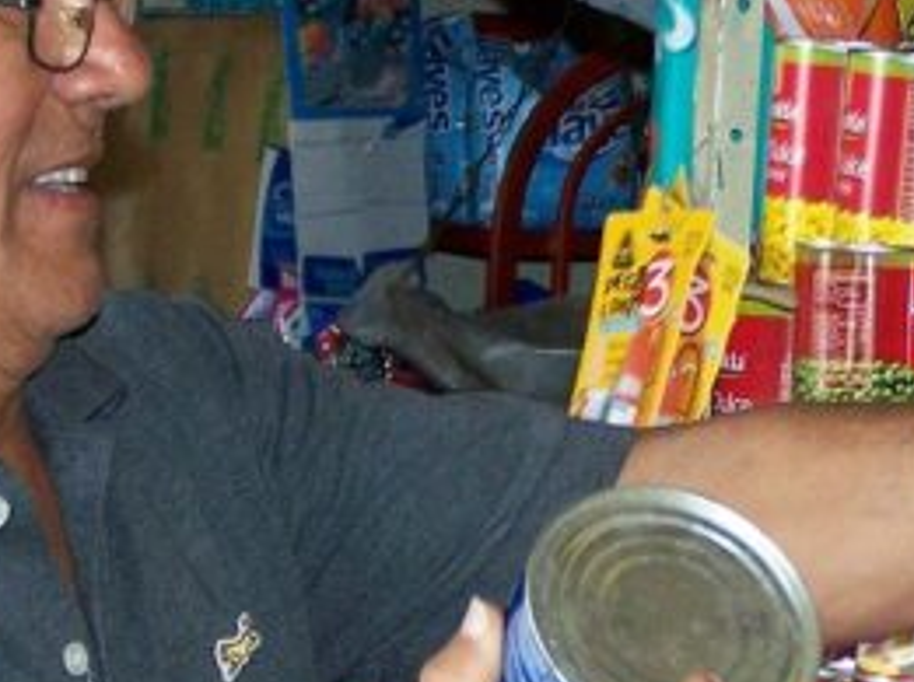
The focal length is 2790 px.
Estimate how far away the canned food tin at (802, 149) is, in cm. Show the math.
Endpoints: (808, 40), (785, 287)
True span ≈ 18.4 cm
Span in pixels = √((808 - 785)² + (287 - 40)²) = 248 px
Distance from the camera = focal length · true span / span in pixels = 2790 · 18.4 / 248 = 207.0 cm
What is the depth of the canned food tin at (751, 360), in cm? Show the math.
Endpoints: (757, 289), (737, 414)
True span ≈ 9.9 cm
Span in pixels = √((757 - 737)² + (414 - 289)²) = 127 px
Distance from the camera = focal length · true span / span in pixels = 2790 · 9.9 / 127 = 217.5 cm
